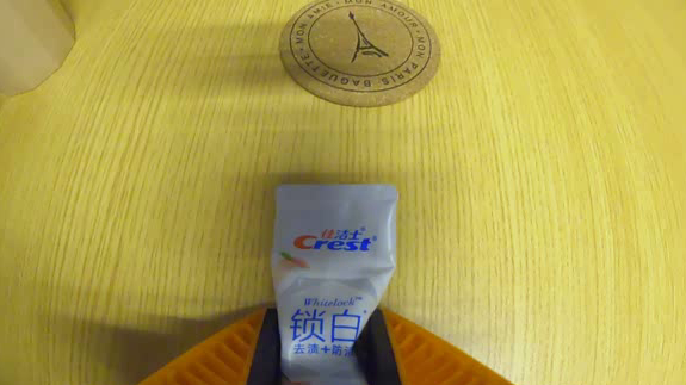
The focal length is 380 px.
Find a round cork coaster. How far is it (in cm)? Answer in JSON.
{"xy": [359, 49], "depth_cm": 21.7}
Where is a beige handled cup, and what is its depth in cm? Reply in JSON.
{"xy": [14, 10], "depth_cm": 15.8}
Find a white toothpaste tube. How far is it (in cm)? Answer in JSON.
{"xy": [333, 236], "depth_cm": 13.2}
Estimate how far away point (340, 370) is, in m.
0.11
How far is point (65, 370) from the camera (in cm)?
12.9
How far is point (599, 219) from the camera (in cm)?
16.4
